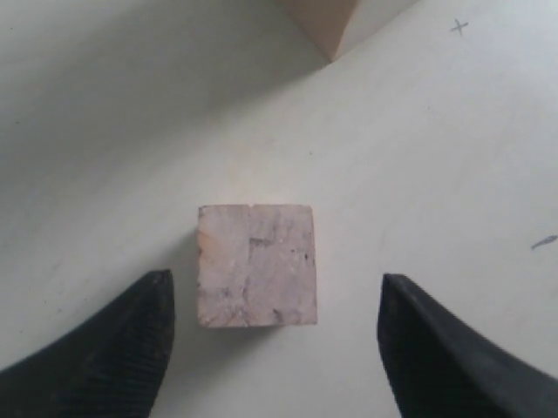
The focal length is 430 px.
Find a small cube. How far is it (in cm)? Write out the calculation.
Pixel: (256, 280)
Opposite edges: (257, 205), (257, 326)
Apparent size = 326 - 205 = 121 px
Physical size: about 3.8 cm
Distance from the camera = focal length * physical size / apparent size = 430 * 3.8 / 121 = 13.5 cm
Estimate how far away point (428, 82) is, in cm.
19.9
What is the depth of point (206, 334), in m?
0.172
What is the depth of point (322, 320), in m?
0.177
